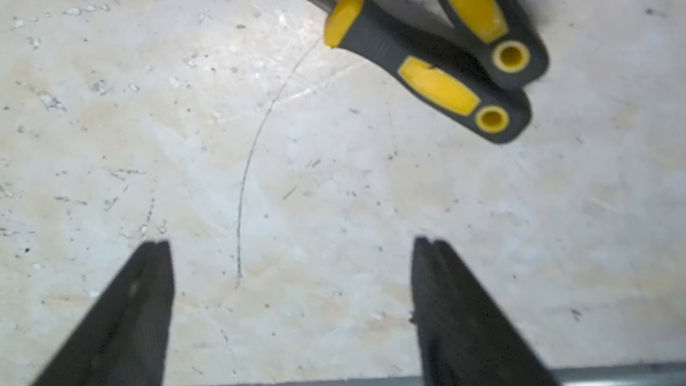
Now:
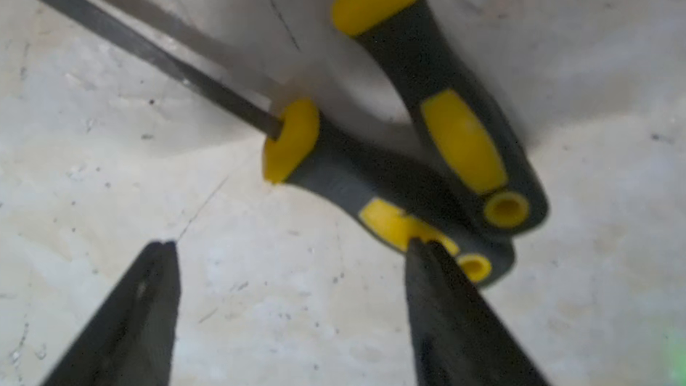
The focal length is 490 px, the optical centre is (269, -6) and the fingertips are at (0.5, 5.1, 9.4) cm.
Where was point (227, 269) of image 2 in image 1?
[303, 146]
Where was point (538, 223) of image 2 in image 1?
[543, 72]
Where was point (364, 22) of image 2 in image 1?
out of view
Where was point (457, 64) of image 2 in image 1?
out of view
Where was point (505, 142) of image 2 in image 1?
out of view
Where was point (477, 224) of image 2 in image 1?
[490, 74]
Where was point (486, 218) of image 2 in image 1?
[496, 65]
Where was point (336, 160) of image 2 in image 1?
[377, 29]
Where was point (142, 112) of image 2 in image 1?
[237, 6]
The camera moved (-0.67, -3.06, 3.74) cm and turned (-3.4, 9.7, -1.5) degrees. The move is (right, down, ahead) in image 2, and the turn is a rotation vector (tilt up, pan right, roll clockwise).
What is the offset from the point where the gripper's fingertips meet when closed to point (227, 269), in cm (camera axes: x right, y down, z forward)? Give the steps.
Same point in image 1: (303, 146)
Lens distortion: small
With the camera's turn undone = (303, 146) rotated by (3.4, -9.7, 1.5) degrees = (216, 115)
Shift in y = 115 - 269 = -154 px
Pixels from centre = 115 - (-6) = 121 px
Depth = (focal length * move down - pixels from centre * move ahead) / shift = (490 * (-3.06) - 121 * 3.74) / (-154) = (-1499.4 - 452.54) / (-154) = -1951.94 / (-154) = 12.7 cm
Right of the camera ≈ -1.1 cm
Down from the camera ≈ 6.7 cm
Offset = (right, down, depth) - fingertips = (-1.1, 6.7, 12.7) - (0.5, 5.1, 9.4) = (-1.6, 1.6, 3.3) cm
Between the fingers? no
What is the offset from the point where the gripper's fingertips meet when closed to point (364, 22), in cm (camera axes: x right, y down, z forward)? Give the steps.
Same point in image 1: out of view, so can't triangulate
Estimated depth ≈ 8.8 cm
Right of the camera = (x - centre x) * depth / focal length = (364 - 269) * 8.8 / 490 = 1.7 cm
Down from the camera = (y - centre y) * depth / focal length = (22 - (-6)) * 8.8 / 490 = 0.5 cm
Offset = (right, down, depth) - fingertips = (1.7, 0.5, 8.8) - (0.5, 5.1, 9.4) = (1.2, -4.6, -0.6) cm
Between the fingers? no
